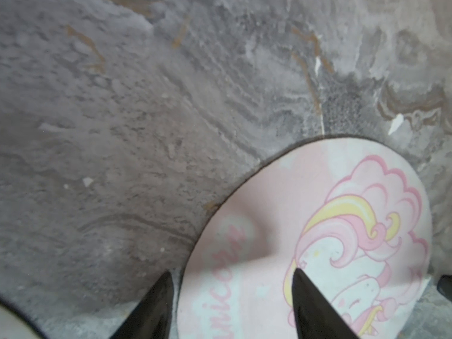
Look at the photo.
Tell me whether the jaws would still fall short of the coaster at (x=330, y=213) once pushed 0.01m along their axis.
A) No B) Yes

B) Yes

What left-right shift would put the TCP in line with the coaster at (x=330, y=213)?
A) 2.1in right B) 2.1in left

A) 2.1in right

